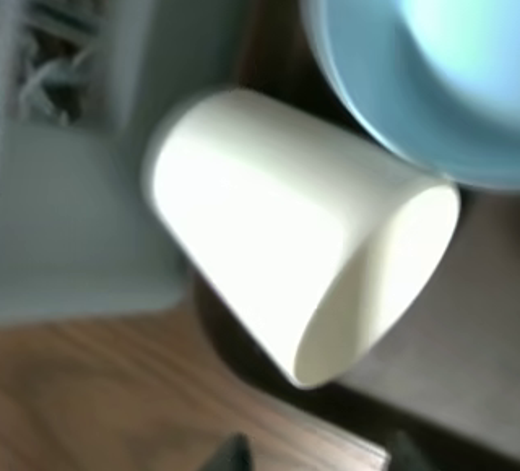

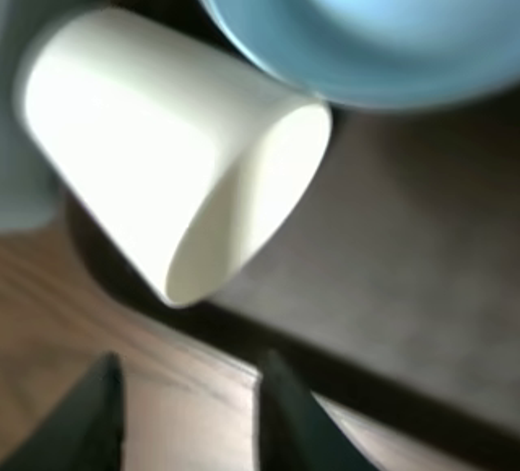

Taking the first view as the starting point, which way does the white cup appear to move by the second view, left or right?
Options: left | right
left
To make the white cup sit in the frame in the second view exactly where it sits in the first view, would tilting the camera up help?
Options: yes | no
yes
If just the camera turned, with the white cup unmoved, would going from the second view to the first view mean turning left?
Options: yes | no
yes
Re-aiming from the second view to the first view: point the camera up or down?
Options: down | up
up
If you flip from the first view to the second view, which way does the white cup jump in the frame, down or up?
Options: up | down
up
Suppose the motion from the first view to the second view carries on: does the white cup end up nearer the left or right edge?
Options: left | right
left
